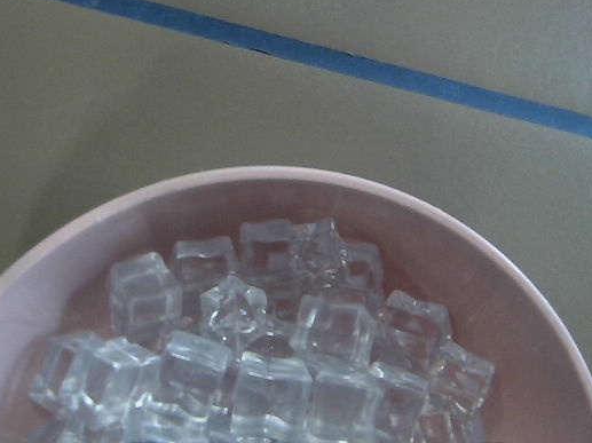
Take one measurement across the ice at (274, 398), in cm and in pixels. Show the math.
True span ≈ 2.6 cm
Edges: (233, 392), (307, 403)
Span in the image = √((307 − 233)² + (403 − 392)²) = 75 px
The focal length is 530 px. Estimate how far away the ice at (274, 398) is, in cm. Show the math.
Depth = focal length × true span / span in the image = 530 × 2.6 / 75 = 18.4 cm
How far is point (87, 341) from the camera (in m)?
0.182
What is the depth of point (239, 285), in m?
0.194
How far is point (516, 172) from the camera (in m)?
0.252
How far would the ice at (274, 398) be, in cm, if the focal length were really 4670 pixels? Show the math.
Depth = focal length × true span / span in the image = 4670 × 2.6 / 75 = 161.9 cm
